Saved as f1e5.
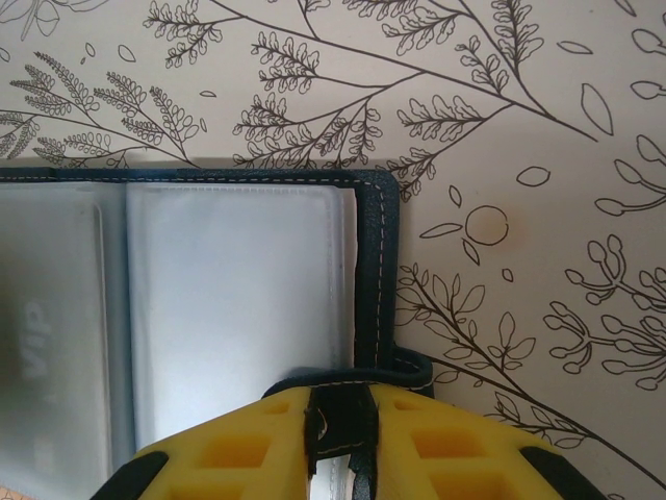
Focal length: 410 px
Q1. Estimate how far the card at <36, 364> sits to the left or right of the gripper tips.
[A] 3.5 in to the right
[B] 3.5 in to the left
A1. B

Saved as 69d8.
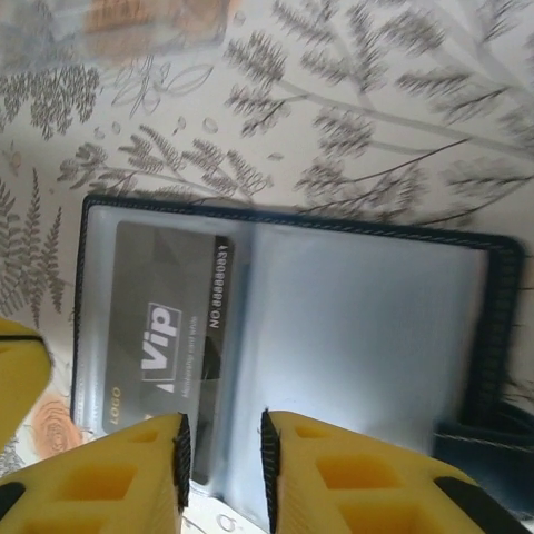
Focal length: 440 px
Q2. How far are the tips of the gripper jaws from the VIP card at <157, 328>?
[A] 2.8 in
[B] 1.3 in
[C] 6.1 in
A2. A

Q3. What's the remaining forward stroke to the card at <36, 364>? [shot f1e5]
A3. 1.0 in

